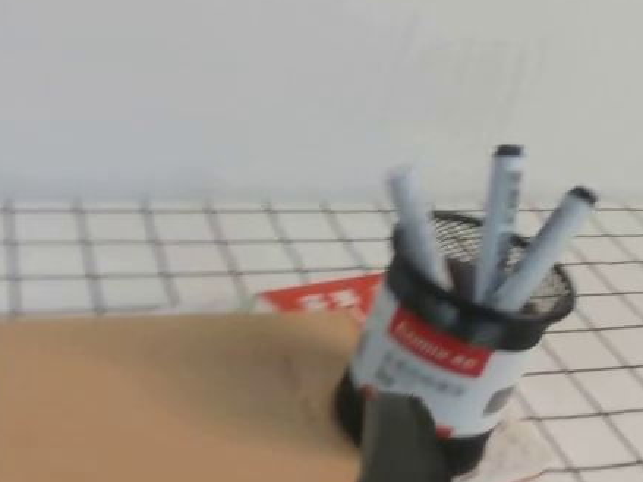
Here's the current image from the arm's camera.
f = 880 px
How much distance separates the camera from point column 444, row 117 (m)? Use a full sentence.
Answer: From where the picture was taken, point column 444, row 117 is about 0.694 m away.
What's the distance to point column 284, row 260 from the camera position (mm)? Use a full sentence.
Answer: Looking through the camera, point column 284, row 260 is about 617 mm away.
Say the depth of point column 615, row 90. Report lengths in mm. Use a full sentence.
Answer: The camera sees point column 615, row 90 at a depth of 736 mm.
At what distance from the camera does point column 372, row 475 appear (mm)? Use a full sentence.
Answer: Point column 372, row 475 has a depth from the camera of 89 mm.
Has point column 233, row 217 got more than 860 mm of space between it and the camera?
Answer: No
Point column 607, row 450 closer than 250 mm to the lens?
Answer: No
